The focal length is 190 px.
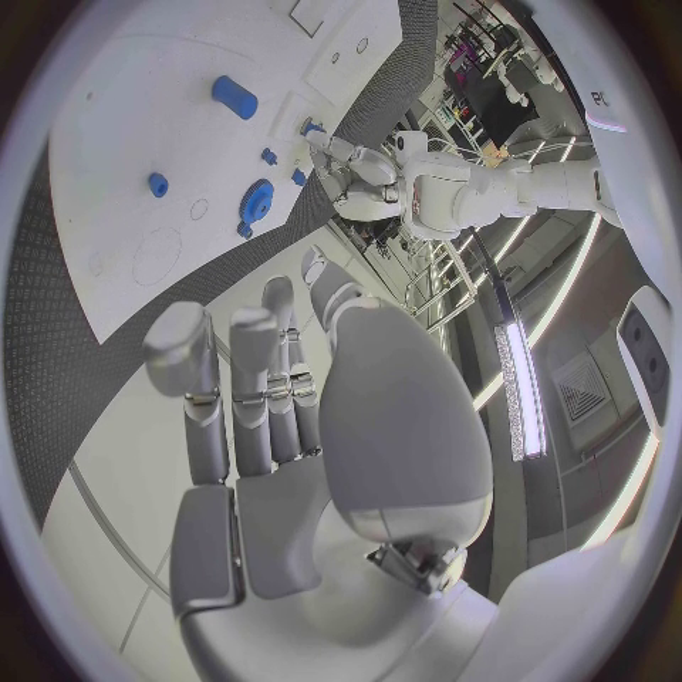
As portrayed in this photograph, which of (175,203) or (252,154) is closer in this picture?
(175,203)

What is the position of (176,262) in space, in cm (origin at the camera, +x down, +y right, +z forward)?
(-8.1, -20.0, 18.8)

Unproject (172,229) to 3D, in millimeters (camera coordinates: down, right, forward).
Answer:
(-97, -174, 149)

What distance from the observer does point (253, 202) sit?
0.771 ft

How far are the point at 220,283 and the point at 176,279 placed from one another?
5.77 inches

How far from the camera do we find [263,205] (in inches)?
9.92

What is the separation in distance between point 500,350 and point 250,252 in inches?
30.63

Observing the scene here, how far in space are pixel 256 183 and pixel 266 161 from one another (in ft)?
0.12

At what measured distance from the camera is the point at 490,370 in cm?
201.8

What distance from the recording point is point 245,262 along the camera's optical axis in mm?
389

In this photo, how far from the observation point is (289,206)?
377 millimetres

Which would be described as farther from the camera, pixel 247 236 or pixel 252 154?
pixel 247 236

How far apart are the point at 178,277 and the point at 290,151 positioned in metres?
0.22

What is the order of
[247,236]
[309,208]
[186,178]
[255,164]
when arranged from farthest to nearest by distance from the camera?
1. [309,208]
2. [247,236]
3. [255,164]
4. [186,178]

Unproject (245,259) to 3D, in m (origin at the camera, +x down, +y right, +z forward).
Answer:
(-0.146, -0.196, 0.382)

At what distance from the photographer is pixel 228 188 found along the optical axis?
18.7 centimetres

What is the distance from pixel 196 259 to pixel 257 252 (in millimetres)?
205

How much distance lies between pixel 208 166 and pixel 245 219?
0.352 feet

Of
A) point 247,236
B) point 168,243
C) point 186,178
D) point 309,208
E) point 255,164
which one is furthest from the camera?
point 309,208

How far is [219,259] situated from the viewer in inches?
11.31

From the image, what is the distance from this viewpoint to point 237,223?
25.9 centimetres

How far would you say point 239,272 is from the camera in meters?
0.40
